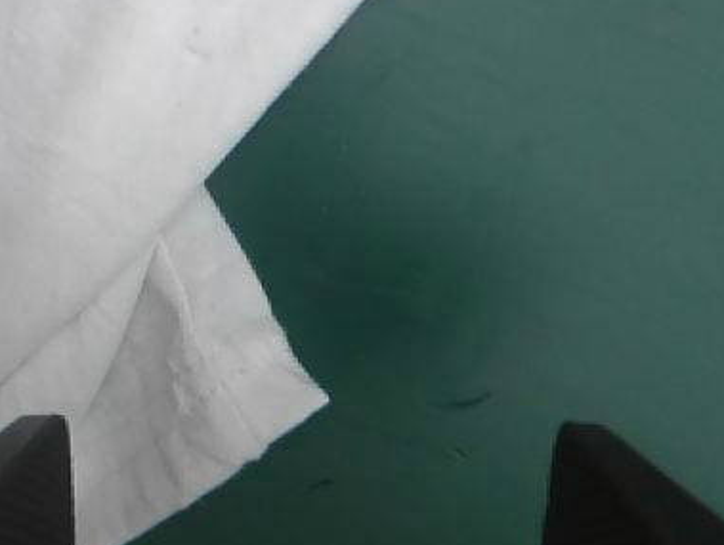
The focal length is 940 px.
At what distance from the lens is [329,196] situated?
0.562ft

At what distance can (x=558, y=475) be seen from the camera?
0.12 meters

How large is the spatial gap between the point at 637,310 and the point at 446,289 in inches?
1.41

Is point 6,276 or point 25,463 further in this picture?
point 6,276

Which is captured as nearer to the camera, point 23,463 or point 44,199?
point 23,463

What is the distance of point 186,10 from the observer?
0.15 metres

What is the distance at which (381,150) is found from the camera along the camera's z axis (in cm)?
17.0

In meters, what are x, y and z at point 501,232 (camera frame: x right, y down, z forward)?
(0.026, -0.007, 0.175)

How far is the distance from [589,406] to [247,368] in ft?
0.22

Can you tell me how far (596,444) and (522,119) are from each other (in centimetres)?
7.5

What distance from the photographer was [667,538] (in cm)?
9.3

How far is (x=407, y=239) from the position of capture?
174mm

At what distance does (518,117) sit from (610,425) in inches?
2.42

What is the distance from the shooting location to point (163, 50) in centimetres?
15.4

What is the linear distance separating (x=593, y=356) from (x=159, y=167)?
0.09m

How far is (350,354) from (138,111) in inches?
2.34

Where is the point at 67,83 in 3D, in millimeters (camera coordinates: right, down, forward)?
(-49, -32, 154)

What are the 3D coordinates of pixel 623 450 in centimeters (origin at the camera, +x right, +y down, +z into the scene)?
(3.0, 2.1, 11.3)

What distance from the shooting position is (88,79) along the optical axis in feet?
0.51

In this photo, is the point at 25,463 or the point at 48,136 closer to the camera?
the point at 25,463

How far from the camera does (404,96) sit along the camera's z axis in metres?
0.17
